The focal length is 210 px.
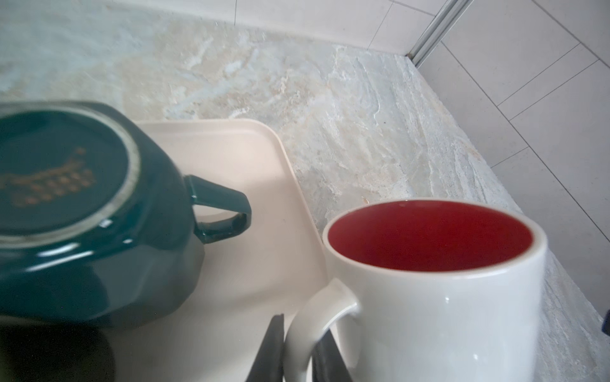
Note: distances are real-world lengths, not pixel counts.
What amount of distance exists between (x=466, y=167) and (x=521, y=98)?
0.191m

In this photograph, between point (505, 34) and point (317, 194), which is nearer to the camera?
point (317, 194)

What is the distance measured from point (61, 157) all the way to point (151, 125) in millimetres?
153

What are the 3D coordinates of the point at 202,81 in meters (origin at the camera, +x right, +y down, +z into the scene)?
(-0.112, -0.133, 0.254)

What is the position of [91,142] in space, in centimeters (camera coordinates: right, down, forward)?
(-7.0, -1.9, 7.3)

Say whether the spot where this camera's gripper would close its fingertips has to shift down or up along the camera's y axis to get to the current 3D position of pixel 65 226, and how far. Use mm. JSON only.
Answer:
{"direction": "up", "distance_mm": 43}

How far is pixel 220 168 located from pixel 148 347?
138 millimetres

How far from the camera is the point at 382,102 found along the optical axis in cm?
37.2

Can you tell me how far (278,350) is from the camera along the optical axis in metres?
0.070

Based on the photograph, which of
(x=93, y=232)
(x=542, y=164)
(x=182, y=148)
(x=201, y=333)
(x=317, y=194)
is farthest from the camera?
(x=542, y=164)

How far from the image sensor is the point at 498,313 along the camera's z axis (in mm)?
70

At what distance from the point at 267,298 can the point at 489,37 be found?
0.624 meters

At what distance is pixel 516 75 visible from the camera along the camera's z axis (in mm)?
411

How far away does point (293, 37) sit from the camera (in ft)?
1.200

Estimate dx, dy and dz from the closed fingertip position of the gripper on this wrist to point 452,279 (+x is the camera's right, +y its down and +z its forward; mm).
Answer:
(48, -28, -30)

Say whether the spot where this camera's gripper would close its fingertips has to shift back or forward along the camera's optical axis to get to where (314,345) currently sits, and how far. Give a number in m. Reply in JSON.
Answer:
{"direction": "back", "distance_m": 0.025}

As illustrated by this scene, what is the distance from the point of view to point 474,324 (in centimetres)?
6.9

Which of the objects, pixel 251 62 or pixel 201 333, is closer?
pixel 201 333

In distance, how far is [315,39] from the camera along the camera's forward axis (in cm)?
39.1

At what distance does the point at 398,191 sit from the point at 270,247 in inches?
7.61

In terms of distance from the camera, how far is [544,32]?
37.4 centimetres

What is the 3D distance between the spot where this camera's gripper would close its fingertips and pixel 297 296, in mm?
88

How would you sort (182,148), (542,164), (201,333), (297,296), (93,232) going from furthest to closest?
1. (542,164)
2. (182,148)
3. (297,296)
4. (201,333)
5. (93,232)

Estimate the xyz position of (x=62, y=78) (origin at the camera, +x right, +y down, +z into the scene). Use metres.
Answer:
(-0.217, -0.106, 0.197)

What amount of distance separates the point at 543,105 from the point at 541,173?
0.115 metres

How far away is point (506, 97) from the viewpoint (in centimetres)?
42.7

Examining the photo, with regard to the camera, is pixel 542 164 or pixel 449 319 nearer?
pixel 449 319
